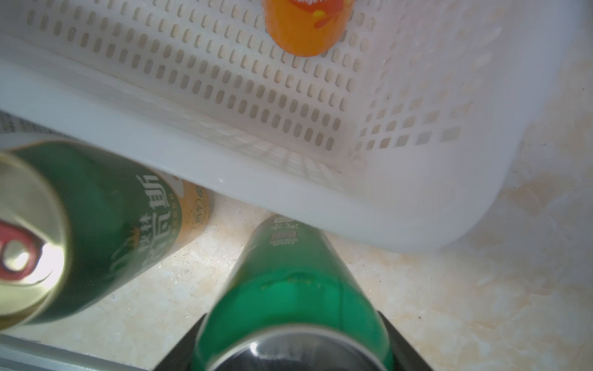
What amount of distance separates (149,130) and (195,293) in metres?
0.153

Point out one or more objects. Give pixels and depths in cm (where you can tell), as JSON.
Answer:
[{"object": "basket", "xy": [224, 179], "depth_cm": 7.4}, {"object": "green can", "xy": [295, 283]}]

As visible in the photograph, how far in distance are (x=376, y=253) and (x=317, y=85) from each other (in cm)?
14.5

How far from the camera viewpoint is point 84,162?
74 millimetres

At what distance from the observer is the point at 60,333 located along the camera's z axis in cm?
17.7

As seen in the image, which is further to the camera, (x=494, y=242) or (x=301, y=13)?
(x=494, y=242)

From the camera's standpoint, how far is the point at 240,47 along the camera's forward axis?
16.5cm

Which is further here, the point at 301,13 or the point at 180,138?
the point at 301,13

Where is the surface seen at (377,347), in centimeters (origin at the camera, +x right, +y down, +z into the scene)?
(2.5, 4.2, 6.1)

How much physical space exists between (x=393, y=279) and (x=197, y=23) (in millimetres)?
259

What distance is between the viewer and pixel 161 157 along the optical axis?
7.2 cm

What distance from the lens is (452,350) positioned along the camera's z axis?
198 mm

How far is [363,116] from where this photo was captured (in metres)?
0.168

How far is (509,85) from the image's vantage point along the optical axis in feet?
0.259

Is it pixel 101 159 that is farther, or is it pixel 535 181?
pixel 535 181

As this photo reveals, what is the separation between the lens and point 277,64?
0.548 ft

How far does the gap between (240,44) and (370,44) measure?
106 mm

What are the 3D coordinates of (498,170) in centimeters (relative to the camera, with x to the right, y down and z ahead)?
(7.9, -0.9, 7.9)
